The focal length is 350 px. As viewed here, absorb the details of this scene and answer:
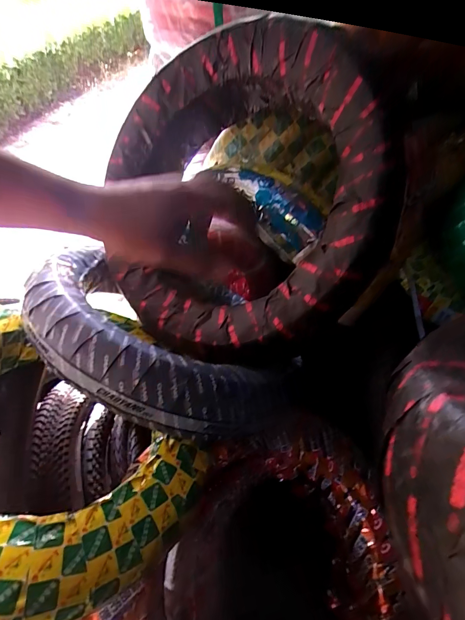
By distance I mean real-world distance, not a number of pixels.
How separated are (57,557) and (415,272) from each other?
0.655 metres

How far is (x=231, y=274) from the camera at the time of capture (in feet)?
3.348

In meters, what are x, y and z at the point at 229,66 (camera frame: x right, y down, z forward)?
(-0.003, -0.307, 0.437)

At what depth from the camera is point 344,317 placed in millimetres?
386

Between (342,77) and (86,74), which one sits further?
(86,74)

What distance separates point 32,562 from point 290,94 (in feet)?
1.776

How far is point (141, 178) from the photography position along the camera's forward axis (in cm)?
27.6

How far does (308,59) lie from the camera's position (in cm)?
37.5

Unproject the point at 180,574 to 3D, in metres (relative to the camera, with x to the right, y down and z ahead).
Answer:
(-0.069, 0.349, 0.456)

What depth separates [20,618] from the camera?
0.256 meters

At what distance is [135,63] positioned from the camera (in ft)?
6.309

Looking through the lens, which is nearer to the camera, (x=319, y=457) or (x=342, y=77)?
(x=342, y=77)

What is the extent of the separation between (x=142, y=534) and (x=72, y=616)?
0.072 meters

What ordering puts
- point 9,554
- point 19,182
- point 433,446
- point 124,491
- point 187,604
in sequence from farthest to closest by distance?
point 187,604 → point 124,491 → point 9,554 → point 19,182 → point 433,446

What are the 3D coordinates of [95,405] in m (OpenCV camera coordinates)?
(-0.241, 0.168, 0.606)

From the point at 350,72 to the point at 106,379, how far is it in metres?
0.390

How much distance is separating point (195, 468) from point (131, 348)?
0.152 meters

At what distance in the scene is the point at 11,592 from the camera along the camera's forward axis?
0.850 ft

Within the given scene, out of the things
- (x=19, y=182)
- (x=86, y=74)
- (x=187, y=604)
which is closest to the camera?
(x=19, y=182)

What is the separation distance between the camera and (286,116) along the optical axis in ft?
1.772

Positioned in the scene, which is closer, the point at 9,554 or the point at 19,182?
the point at 19,182

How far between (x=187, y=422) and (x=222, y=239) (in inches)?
18.48

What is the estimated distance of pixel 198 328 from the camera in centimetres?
44.8
